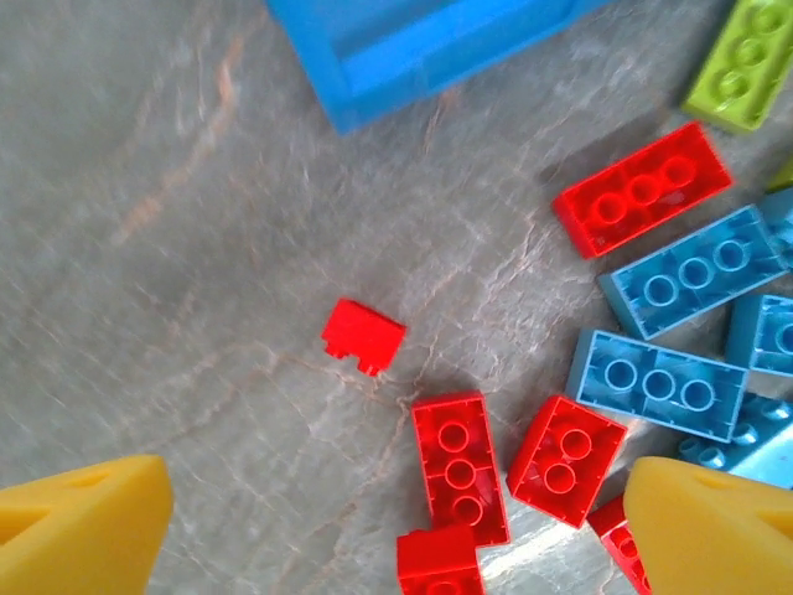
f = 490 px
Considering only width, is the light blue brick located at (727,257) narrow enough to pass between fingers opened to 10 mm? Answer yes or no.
No.

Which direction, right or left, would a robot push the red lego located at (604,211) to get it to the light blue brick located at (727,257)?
Right.

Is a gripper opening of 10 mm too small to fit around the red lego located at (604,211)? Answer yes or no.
Yes.

